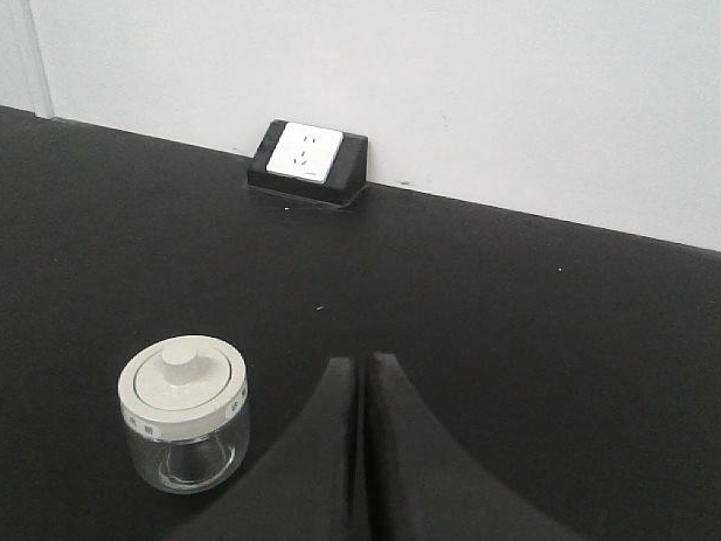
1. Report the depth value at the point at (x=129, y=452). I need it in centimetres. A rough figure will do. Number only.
43
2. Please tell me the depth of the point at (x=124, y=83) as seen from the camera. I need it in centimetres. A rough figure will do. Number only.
92
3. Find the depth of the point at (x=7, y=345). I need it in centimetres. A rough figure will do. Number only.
52
